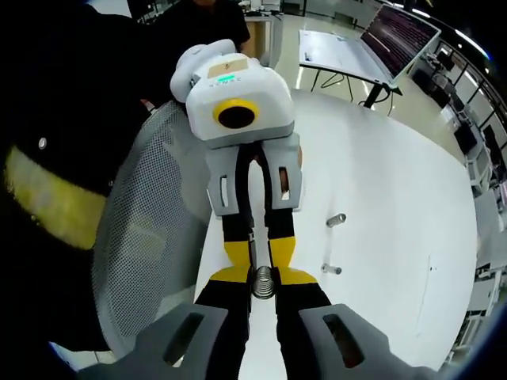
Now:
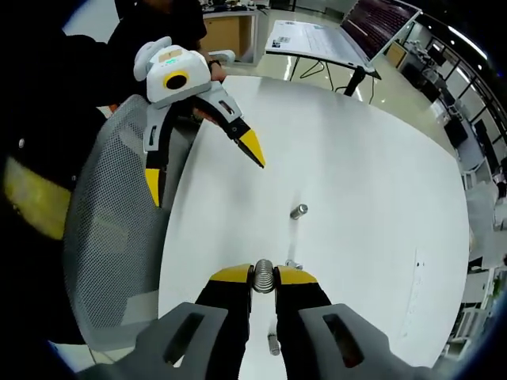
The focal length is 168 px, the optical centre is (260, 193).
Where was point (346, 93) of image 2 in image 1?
[366, 104]
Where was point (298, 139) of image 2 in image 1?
[331, 152]
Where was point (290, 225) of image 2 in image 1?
[326, 232]
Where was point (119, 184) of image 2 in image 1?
[158, 191]
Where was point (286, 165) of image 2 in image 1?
[322, 176]
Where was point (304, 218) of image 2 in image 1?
[339, 226]
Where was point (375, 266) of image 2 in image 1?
[396, 269]
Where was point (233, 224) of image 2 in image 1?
hidden
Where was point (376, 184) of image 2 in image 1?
[398, 194]
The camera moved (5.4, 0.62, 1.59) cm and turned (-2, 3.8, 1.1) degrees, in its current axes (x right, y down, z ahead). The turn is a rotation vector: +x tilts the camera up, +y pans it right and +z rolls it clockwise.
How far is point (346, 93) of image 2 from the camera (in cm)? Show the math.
Same point in image 1: (366, 104)
Lens distortion: too large to triangulate
Depth by eye ≈ 51.3 cm
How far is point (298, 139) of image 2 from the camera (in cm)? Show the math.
Same point in image 1: (331, 152)
Lens distortion: too large to triangulate
Depth by eye ≈ 34.1 cm
